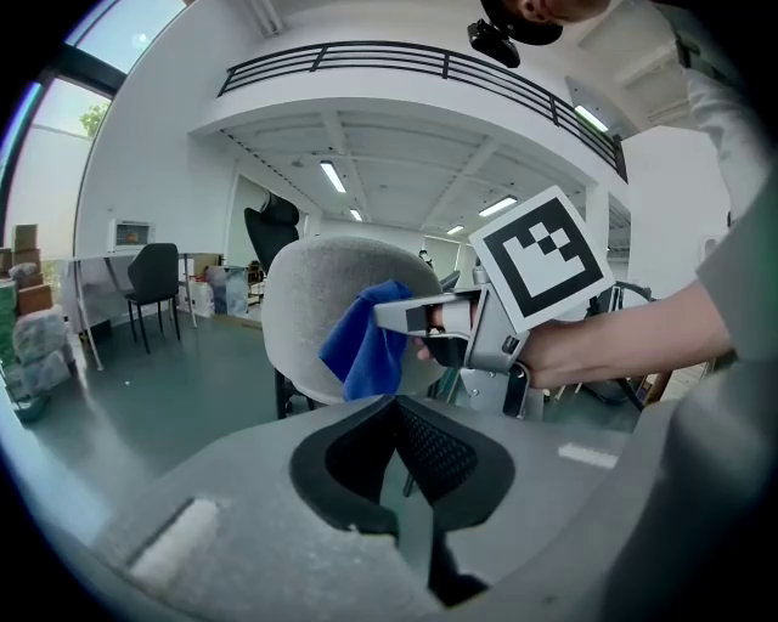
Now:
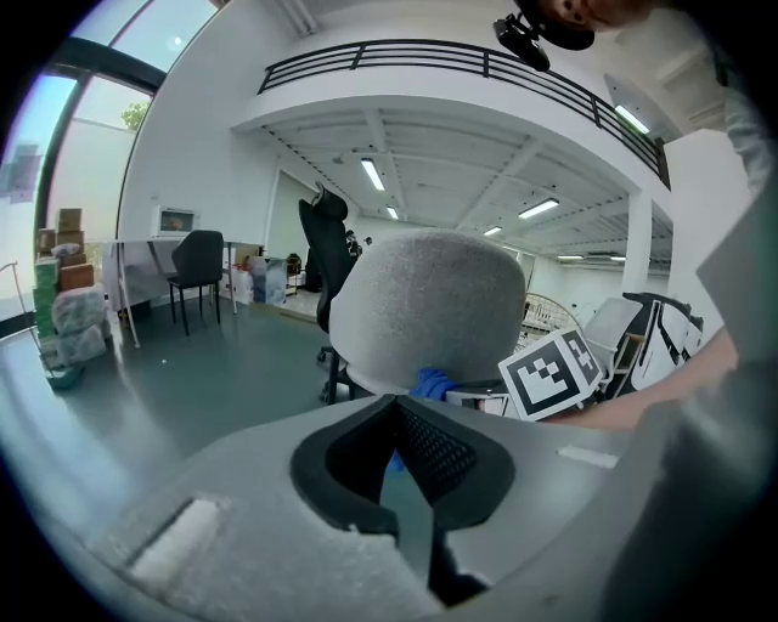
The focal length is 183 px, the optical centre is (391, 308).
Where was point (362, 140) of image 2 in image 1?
[322, 142]
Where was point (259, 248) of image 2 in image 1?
[218, 257]
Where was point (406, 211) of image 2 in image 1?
[369, 213]
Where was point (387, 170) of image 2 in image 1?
[347, 172]
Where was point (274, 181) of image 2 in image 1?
[232, 186]
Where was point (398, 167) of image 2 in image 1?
[358, 168]
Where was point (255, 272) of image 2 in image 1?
[215, 283]
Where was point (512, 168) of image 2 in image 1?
[470, 167]
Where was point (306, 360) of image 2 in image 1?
[268, 371]
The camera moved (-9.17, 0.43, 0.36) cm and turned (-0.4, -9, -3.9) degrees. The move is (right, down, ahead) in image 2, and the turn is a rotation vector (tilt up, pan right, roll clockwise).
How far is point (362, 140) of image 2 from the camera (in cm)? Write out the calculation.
Same point in image 1: (322, 142)
Lens distortion: too large to triangulate
Depth ≈ 221.4 cm
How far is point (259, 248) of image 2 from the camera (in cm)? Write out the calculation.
Same point in image 1: (218, 257)
Lens distortion: too large to triangulate
Depth ≈ 274.8 cm
